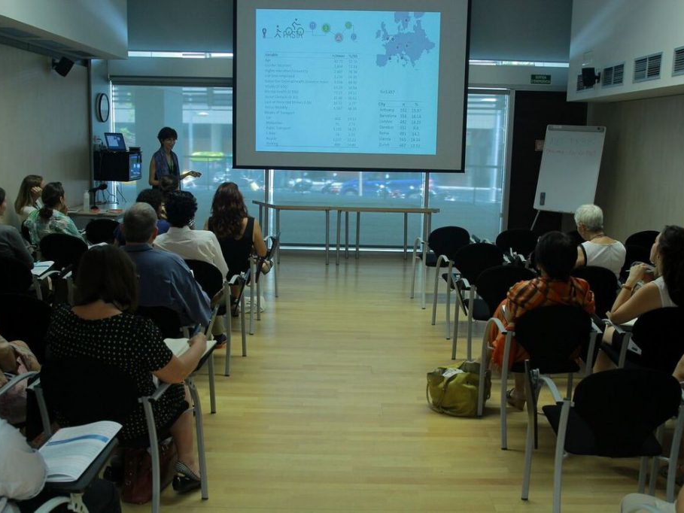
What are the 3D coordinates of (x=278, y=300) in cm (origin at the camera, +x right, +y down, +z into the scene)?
(-66, 46, 753)

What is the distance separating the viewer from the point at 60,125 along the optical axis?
8790 mm

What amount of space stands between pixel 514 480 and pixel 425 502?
555 mm

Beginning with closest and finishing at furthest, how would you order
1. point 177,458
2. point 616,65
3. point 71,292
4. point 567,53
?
point 177,458, point 71,292, point 616,65, point 567,53

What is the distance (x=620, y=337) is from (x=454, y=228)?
3.17 meters

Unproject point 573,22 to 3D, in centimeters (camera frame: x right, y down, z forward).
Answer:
(297, -300, 923)

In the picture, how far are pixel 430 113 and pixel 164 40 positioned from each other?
3905mm

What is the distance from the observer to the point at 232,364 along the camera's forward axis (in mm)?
5479

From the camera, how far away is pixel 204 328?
4.24 metres

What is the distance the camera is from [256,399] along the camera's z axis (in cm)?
478

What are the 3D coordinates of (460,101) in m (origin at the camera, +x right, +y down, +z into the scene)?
(1.47, -1.92, 8.92)

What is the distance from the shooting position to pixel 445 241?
7.13 meters

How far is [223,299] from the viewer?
17.0ft

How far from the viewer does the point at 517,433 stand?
4.31 metres

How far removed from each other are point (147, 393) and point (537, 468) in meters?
2.11

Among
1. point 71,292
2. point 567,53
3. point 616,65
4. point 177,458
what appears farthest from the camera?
point 567,53

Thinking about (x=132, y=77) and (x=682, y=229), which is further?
(x=132, y=77)

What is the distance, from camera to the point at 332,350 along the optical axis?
19.3 ft

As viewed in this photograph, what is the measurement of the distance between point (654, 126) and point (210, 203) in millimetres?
6085

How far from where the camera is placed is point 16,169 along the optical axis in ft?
25.0

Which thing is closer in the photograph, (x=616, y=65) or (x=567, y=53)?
(x=616, y=65)

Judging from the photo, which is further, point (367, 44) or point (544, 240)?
point (367, 44)

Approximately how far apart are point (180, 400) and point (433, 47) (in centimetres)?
669
